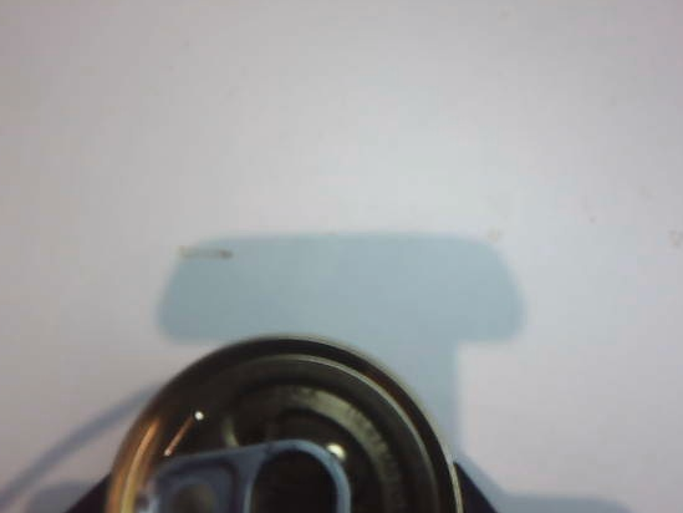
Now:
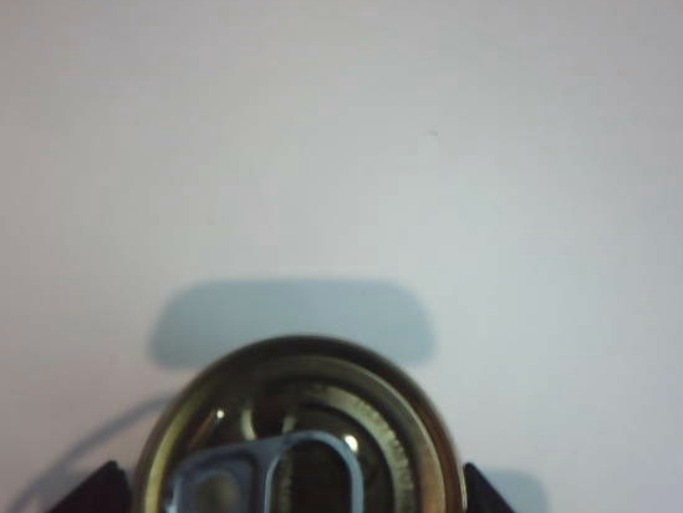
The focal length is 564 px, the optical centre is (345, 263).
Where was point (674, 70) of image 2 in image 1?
out of view
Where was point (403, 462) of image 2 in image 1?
moved
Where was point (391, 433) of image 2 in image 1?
moved
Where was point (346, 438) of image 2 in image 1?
moved
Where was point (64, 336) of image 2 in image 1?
out of view
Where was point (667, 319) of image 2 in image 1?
[91, 180]
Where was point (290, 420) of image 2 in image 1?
moved
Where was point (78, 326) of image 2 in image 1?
out of view
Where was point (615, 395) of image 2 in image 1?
[35, 292]
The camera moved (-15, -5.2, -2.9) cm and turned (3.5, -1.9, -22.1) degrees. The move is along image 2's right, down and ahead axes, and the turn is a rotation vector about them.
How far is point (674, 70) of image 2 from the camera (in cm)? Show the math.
In image 1: out of view, so can't triangulate
Estimated depth ≈ 21.2 cm
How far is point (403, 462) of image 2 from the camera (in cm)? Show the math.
In image 1: it moved, so can't triangulate
Estimated depth ≈ 9.1 cm
